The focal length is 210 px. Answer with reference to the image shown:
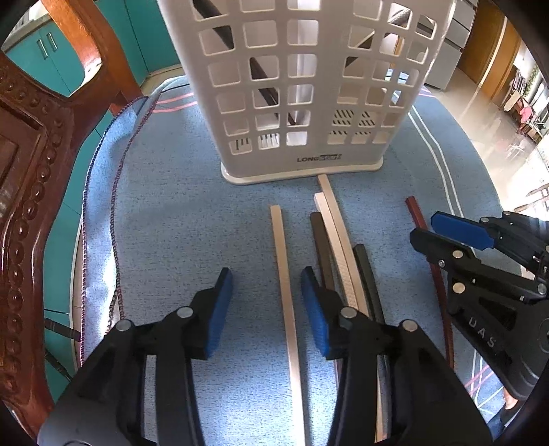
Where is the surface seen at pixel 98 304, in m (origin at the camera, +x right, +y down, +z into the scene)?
(-0.135, 0.065, 0.121)

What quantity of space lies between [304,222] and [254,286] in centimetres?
5.5

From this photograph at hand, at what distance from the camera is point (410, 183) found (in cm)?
15.3

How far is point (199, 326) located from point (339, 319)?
0.189 feet

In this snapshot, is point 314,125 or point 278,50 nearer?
point 278,50

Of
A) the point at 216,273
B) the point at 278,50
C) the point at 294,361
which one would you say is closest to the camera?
the point at 278,50

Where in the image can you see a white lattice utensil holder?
(302, 86)

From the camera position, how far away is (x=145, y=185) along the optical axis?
0.522ft

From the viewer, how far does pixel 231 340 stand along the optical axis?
0.382 ft

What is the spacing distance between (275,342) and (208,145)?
0.530ft

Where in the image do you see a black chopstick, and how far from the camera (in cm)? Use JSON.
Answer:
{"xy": [368, 274], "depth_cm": 12.5}

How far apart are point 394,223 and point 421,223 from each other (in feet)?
0.084

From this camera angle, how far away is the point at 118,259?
0.136m

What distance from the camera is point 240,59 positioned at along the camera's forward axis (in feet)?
0.240

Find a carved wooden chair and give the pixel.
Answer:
(31, 165)

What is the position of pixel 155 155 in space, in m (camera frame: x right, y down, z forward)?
(-0.102, -0.063, 0.170)

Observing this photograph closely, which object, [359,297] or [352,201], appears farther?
[352,201]

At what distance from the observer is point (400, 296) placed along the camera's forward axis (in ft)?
0.392

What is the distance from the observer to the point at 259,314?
0.123 meters

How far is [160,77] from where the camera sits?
0.986m
